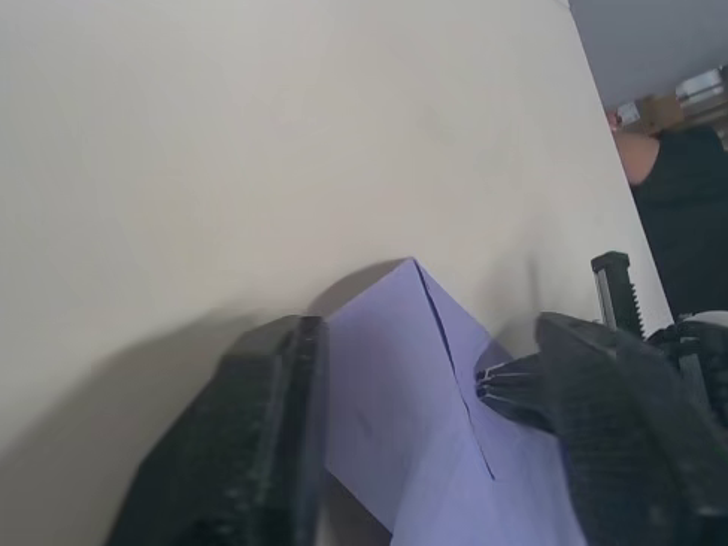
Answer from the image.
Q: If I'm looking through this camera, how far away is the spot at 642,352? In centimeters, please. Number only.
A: 7.2
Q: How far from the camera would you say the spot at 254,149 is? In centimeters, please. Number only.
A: 12.3
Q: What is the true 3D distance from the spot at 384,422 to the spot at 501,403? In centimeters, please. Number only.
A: 6.7
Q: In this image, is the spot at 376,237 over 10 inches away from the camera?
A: nope
